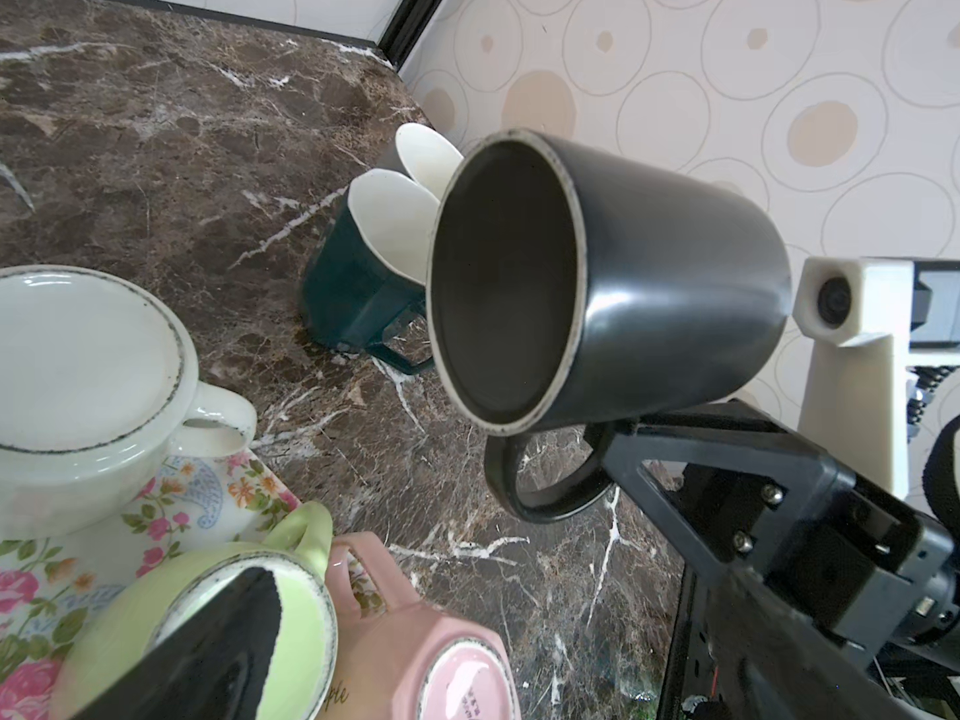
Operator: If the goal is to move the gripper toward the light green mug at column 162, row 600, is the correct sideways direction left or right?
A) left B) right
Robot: A
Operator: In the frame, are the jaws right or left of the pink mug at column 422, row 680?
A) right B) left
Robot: A
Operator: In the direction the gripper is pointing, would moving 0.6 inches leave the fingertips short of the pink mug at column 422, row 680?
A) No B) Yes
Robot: B
